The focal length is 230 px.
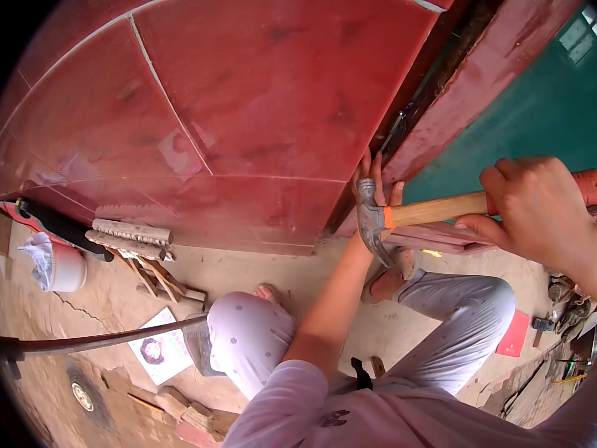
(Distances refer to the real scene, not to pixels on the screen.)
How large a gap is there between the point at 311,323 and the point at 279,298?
0.435 metres

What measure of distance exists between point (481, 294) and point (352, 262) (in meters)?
0.347

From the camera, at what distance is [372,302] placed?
76.7cm

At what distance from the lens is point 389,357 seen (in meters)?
0.692

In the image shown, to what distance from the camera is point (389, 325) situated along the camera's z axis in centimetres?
75.4

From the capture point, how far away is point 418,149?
246 mm

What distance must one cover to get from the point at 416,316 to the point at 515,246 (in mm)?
783

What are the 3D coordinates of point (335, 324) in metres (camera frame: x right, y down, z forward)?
(0.057, 0.163, 0.344)

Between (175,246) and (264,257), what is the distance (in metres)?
0.393

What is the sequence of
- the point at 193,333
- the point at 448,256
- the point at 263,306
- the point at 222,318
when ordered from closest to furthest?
the point at 222,318 < the point at 263,306 < the point at 193,333 < the point at 448,256

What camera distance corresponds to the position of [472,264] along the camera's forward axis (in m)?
0.819

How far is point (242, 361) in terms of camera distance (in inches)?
11.31

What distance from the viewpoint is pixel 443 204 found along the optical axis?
0.620 ft

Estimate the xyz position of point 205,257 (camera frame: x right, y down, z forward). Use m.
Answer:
(-0.354, 0.125, 0.814)

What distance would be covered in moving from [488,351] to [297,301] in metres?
0.634

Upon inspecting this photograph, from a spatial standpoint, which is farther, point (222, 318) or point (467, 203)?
point (222, 318)

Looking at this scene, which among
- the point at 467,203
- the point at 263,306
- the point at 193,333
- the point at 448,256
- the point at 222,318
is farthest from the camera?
the point at 448,256

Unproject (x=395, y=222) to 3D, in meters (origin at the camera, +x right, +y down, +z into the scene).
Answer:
(0.107, -0.002, 0.238)

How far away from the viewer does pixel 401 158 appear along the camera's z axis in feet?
0.904

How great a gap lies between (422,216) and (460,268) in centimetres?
85.5

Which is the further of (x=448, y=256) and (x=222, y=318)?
(x=448, y=256)

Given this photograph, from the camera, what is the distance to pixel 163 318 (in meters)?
0.735

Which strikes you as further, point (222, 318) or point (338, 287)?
point (338, 287)
